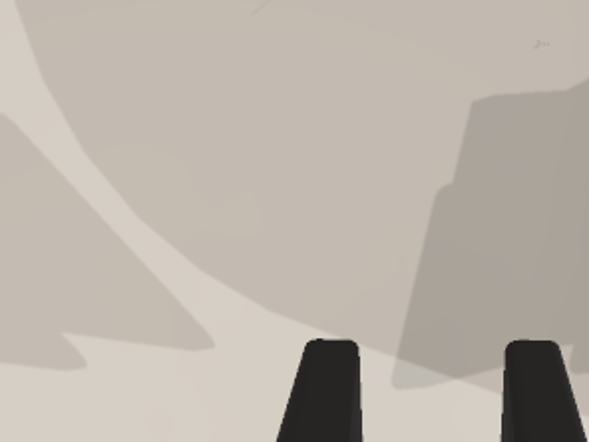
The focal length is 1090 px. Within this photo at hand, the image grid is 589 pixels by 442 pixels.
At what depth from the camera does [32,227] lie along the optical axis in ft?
0.454

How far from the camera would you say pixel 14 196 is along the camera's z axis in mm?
139

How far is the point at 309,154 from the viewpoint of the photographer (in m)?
0.139

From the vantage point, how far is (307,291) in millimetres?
138

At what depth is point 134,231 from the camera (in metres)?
0.138

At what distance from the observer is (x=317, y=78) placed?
0.139 m

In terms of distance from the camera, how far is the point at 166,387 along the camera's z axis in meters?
0.137
